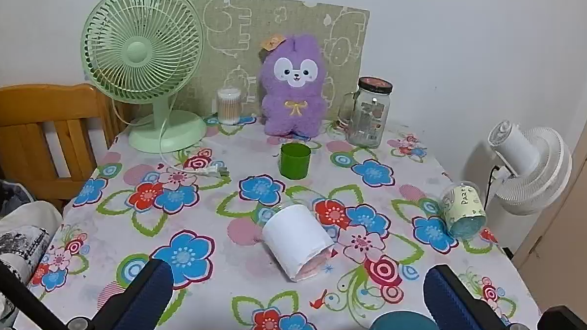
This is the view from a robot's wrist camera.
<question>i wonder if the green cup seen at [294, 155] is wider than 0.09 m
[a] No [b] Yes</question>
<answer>a</answer>
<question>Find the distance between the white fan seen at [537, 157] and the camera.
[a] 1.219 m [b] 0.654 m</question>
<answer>b</answer>
